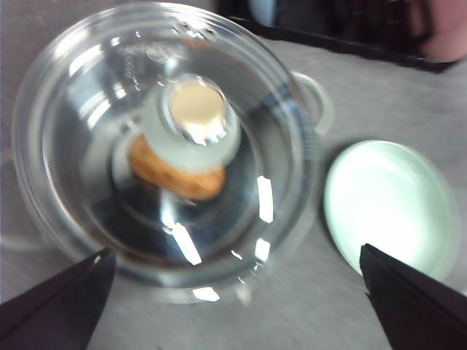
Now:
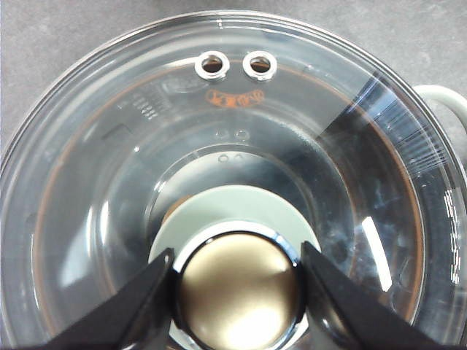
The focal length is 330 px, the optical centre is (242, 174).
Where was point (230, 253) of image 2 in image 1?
[196, 90]
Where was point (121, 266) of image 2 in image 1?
[90, 174]
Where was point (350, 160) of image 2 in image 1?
[255, 123]
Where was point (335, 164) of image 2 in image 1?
[246, 130]
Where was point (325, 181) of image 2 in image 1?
[239, 142]
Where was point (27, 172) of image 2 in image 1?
[60, 69]
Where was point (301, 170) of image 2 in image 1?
hidden
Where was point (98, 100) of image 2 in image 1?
[109, 40]
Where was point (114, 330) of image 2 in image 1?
on the gripper
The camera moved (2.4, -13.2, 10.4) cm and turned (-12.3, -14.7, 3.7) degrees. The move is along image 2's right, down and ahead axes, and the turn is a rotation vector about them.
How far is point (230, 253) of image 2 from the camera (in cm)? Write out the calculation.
In image 1: (196, 90)
Lens distortion: small
Without the rotation = (196, 90) rotated by (12.3, 14.7, -3.7) degrees = (273, 10)
Disparity in y = 10 − 253 = -243 px
Pixels from centre = 10 − 174 = -164 px
Depth = (focal length × move down − pixels from centre × move ahead) / disparity = (330 × (-13.2) − (-164) × 10.4) / (-243) = (-4356 − (-1705.6)) / (-243) = -2650.4 / (-243) = 10.9 cm
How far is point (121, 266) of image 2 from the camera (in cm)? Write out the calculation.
In image 1: (90, 174)
Lens distortion: small
Without the rotation = (90, 174) rotated by (12.3, 14.7, -3.7) degrees = (180, 111)
Disparity in y = 111 − 266 = -155 px
Pixels from centre = 111 − 174 = -63 px
Depth = (focal length × move down − pixels from centre × move ahead) / disparity = (330 × (-13.2) − (-63) × 10.4) / (-155) = (-4356 − (-655.2)) / (-155) = -3700.8 / (-155) = 23.9 cm
